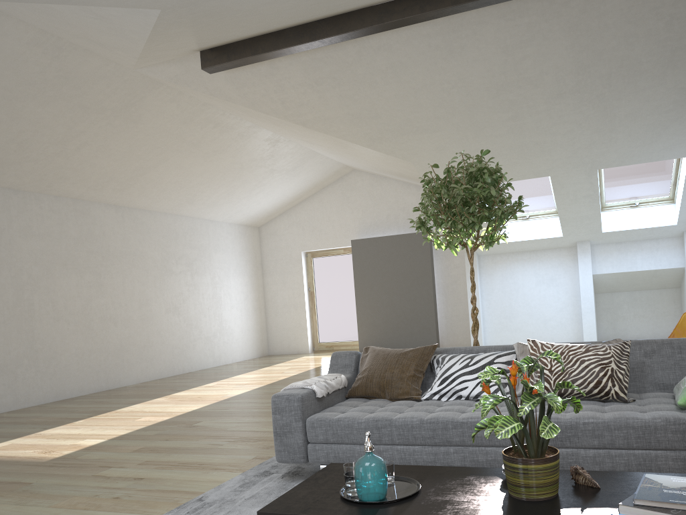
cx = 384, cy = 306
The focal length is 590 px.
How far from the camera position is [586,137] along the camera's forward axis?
7.04 metres

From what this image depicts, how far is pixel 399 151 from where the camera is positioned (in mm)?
7525

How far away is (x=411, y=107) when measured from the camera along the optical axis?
22.0ft

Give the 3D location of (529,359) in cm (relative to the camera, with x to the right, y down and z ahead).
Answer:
(53, 19, 217)

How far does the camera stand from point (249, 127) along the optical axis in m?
8.61

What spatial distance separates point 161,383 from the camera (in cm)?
910

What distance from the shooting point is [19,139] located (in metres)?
6.67

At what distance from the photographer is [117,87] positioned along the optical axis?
656 cm

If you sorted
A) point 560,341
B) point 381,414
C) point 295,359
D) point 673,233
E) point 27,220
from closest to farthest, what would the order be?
point 381,414 → point 27,220 → point 673,233 → point 560,341 → point 295,359

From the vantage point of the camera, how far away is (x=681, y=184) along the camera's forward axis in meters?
8.07

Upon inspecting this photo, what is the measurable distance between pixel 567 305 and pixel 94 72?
7.49 m

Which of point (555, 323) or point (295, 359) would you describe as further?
point (295, 359)

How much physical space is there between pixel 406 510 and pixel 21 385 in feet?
23.6

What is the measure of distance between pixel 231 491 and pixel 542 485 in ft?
6.71

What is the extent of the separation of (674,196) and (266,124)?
5995 mm

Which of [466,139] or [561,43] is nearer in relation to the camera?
[561,43]

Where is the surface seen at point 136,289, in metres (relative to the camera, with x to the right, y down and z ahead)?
(-3.92, -0.28, 9.40)

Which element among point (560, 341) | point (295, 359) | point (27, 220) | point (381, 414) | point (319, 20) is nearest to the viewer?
point (381, 414)

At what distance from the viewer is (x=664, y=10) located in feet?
17.2

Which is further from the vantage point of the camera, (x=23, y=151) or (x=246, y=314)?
(x=246, y=314)

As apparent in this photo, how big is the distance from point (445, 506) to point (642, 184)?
7.90 m

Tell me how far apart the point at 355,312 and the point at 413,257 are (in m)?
1.87

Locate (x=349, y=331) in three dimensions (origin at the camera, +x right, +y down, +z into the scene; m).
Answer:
(-0.73, 0.52, 12.44)
